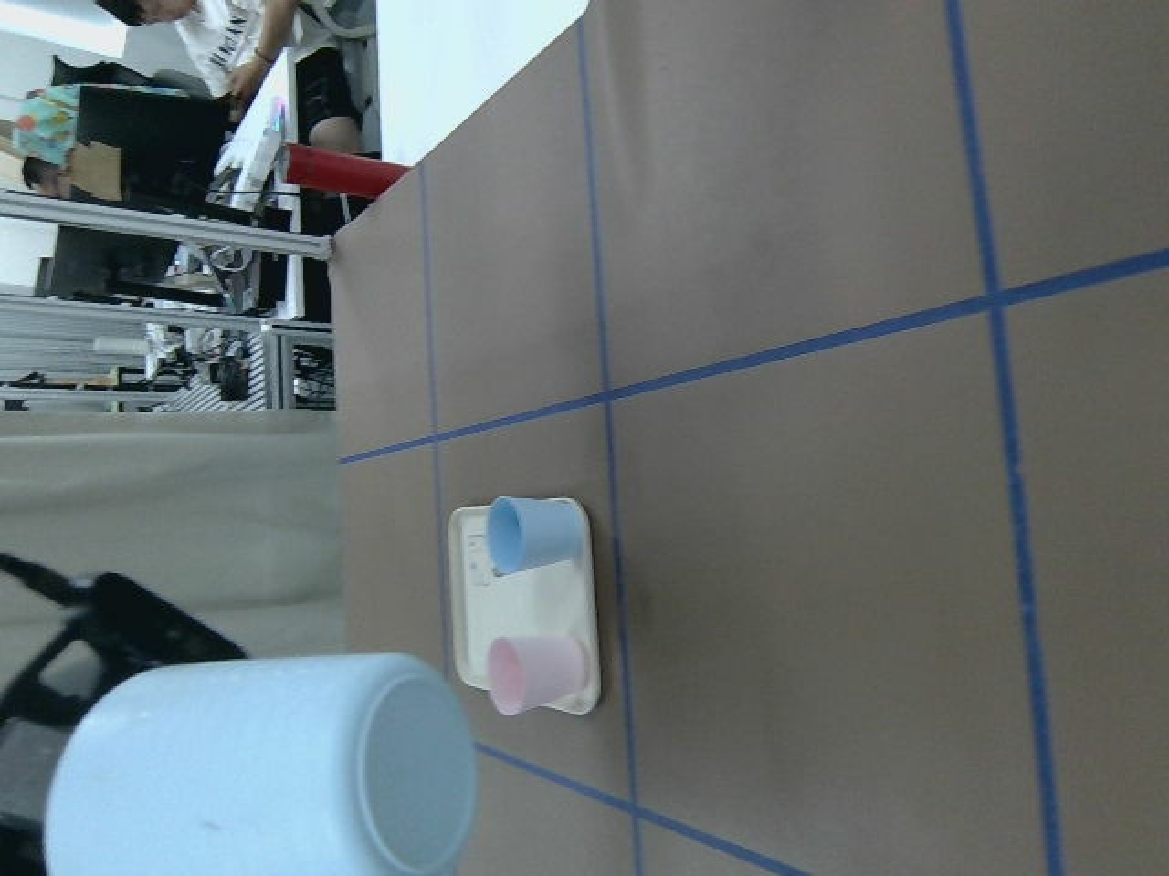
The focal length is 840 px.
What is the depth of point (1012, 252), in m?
0.505
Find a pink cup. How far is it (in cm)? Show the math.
Location: (534, 670)
Opposite edges: (488, 676), (587, 676)
Apparent span = 587 - 488 = 99 px
Real span ≈ 10.1 cm
Distance from the camera = focal length × real span / apparent span = 840 × 10.1 / 99 = 85.7 cm
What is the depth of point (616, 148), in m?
0.828
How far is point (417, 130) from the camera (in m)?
1.451
